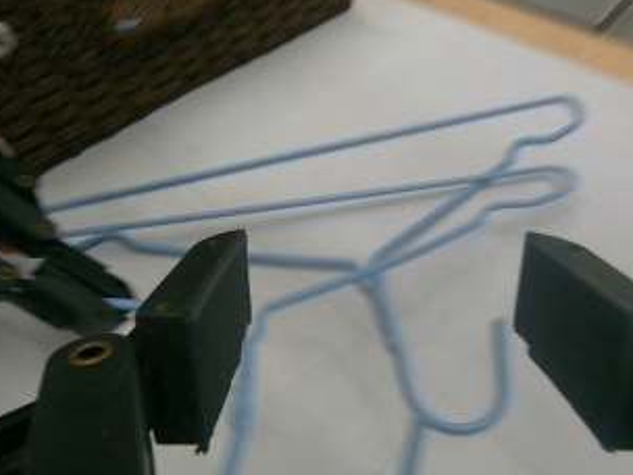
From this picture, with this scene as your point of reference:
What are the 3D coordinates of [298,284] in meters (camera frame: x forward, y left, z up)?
(0.245, 0.009, -0.025)

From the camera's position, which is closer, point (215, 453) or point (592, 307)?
point (592, 307)

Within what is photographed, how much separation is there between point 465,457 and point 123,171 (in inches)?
10.45

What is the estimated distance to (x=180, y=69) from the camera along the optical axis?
0.343 meters

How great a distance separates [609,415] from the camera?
72mm

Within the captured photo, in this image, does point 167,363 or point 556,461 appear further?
point 556,461

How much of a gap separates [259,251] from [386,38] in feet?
0.807

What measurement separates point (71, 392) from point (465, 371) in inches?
7.26

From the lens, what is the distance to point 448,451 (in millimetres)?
189

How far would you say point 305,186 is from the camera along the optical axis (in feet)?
0.955

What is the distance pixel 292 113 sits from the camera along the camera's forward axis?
0.338m

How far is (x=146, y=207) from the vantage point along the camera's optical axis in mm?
288

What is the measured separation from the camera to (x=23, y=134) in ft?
0.962

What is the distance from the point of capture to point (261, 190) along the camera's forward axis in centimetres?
29.1

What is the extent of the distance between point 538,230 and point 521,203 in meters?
0.021

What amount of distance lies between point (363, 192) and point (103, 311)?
159mm

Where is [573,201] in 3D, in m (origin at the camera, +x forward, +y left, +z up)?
(0.270, -0.159, 0.023)

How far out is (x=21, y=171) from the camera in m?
0.203

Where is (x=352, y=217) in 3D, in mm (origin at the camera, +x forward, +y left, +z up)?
(272, -22, 12)

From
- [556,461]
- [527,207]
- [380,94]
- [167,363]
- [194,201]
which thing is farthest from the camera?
[380,94]

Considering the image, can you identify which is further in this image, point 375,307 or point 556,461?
point 375,307

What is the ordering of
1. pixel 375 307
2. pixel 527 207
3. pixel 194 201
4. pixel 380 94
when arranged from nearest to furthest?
pixel 375 307
pixel 527 207
pixel 194 201
pixel 380 94

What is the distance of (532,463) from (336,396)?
8.8 centimetres
